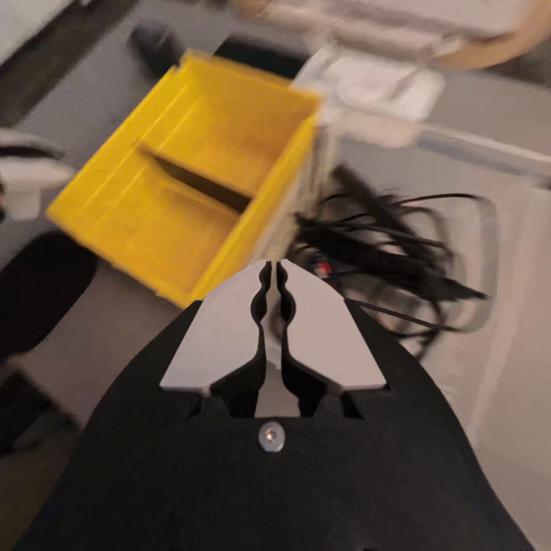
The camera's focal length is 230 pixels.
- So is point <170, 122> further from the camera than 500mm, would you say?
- No
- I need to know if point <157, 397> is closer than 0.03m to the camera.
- No
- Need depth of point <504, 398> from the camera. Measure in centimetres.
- Roughly 25.2cm from the viewpoint.
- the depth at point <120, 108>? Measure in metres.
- Looks like 0.447m.
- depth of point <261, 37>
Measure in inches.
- Its depth is about 18.2in.
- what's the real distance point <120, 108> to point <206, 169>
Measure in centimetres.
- Somewhere around 24.4cm.
